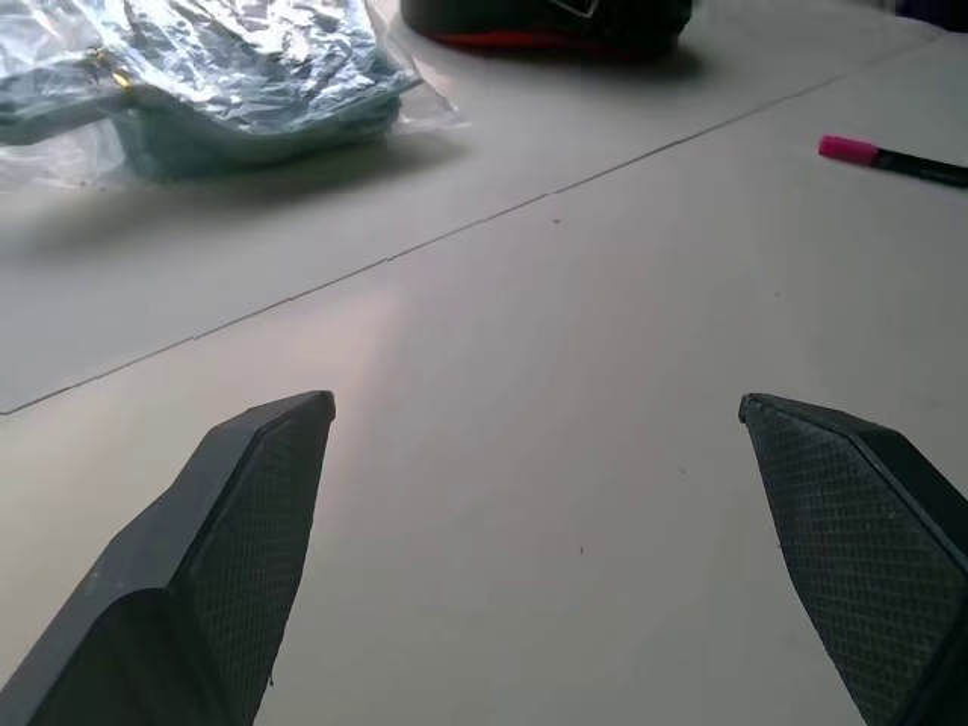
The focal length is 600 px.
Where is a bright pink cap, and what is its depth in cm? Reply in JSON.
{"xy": [835, 147], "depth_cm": 35.4}
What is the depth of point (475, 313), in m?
0.242
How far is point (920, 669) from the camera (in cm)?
6.2
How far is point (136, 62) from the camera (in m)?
0.251
